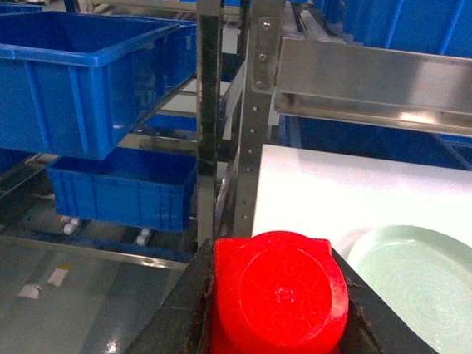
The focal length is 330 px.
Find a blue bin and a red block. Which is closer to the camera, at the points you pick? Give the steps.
Blue bin: pixel (136, 189), depth ≈ 97.3 cm
Red block: pixel (281, 301), depth ≈ 6.8 cm
Comparison: 6.8 < 97.3
Closer: red block
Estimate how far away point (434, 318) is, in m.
0.322
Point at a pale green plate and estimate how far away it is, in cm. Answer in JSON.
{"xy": [434, 280], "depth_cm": 35.8}
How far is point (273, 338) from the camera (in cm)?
6.3
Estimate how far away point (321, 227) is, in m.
0.416
